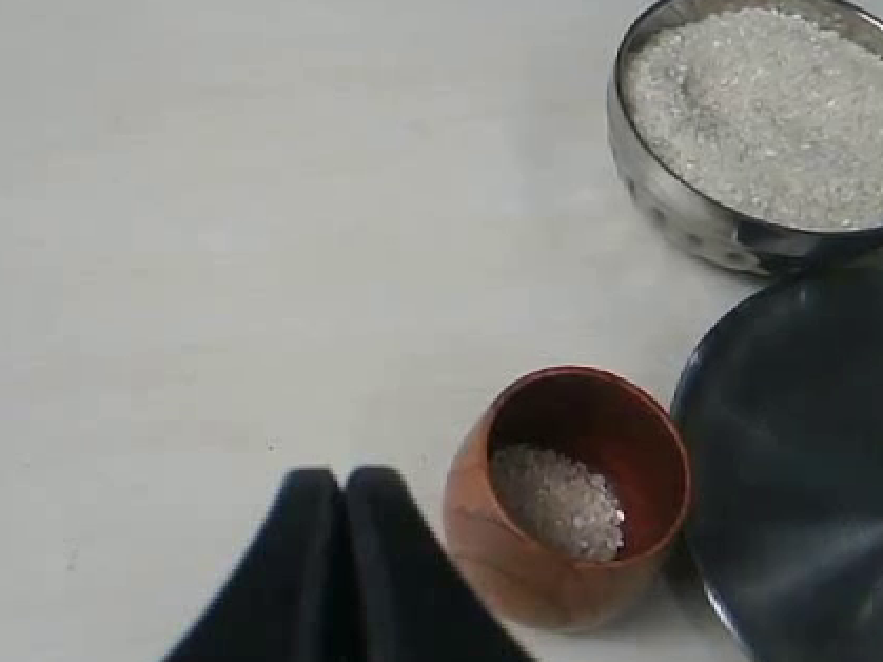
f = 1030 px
How far am I from the brown wooden cup at (589, 414), measured at the fingertips, in centimeters? No need to be exact. Return JSON.
Answer: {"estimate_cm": 25}
Distance between end-effector fingertips and the steel bowl at (723, 235), in centimeters? No need to be exact. Return JSON.
Answer: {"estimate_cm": 33}
